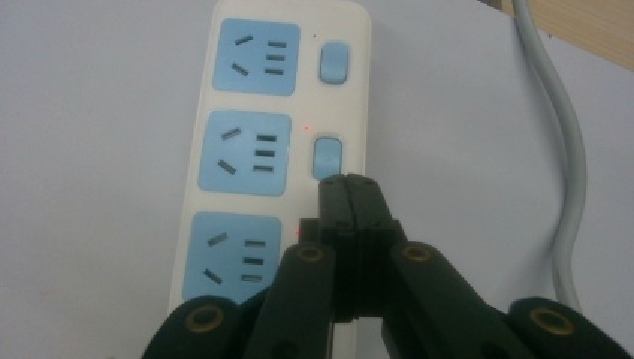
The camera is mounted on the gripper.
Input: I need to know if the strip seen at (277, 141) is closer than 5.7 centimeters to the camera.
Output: No
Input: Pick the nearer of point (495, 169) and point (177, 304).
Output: point (177, 304)
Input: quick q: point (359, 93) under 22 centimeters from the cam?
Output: Yes
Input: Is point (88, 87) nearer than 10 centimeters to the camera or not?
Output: No
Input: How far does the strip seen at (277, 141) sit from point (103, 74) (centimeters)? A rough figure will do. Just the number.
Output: 11
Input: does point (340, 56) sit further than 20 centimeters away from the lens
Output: No
